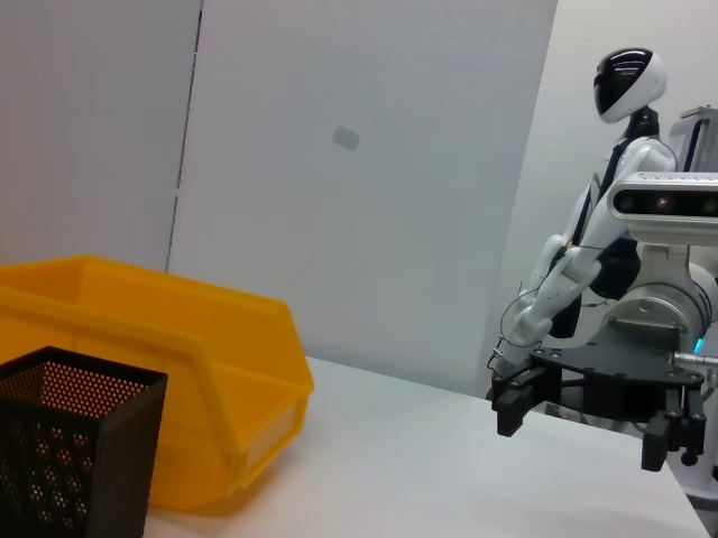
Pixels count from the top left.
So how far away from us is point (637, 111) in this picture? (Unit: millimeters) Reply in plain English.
The estimated depth of point (637, 111) from the camera is 1849 millimeters.
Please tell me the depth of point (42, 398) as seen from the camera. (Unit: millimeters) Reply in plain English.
From where the picture was taken, point (42, 398) is about 373 millimeters away.
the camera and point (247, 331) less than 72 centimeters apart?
Yes.
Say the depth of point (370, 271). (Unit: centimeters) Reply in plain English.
The depth of point (370, 271) is 79.8 centimeters.
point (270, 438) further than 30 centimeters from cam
Yes.
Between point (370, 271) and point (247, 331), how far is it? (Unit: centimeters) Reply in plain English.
The distance separating point (247, 331) and point (370, 271) is roughly 29.5 centimeters.
